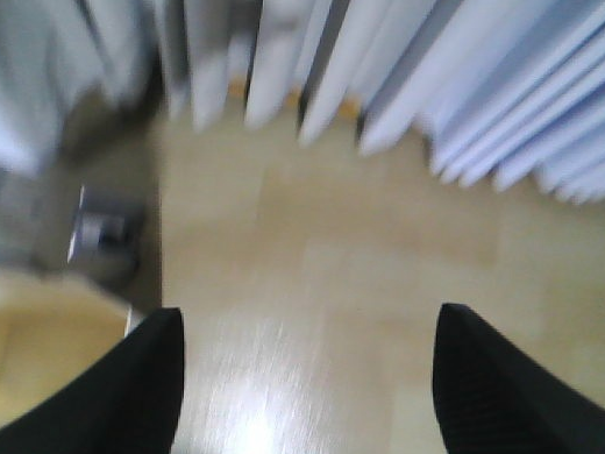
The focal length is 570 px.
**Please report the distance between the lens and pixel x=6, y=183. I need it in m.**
about 1.062 m

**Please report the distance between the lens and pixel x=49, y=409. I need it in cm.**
about 8.2 cm

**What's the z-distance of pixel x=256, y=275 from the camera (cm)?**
about 109.7 cm

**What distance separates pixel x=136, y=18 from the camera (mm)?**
about 855 mm

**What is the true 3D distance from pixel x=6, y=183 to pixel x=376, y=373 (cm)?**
about 76.3 cm

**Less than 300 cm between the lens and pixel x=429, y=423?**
yes

